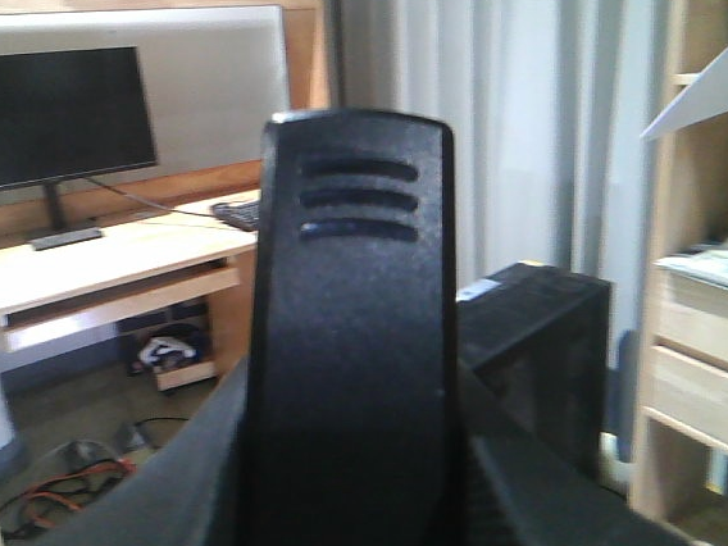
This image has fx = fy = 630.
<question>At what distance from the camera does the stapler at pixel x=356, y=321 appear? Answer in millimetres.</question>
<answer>99 millimetres.</answer>
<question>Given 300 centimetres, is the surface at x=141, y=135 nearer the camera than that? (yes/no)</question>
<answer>Yes.</answer>
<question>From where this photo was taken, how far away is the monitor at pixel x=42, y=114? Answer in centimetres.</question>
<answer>143.3 centimetres.</answer>
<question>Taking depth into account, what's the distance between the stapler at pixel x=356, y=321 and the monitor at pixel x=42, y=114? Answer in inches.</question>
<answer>61.7 inches.</answer>
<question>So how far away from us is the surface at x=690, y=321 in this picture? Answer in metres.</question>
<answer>1.153 metres.</answer>
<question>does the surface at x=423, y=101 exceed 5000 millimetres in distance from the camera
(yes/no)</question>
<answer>No.</answer>
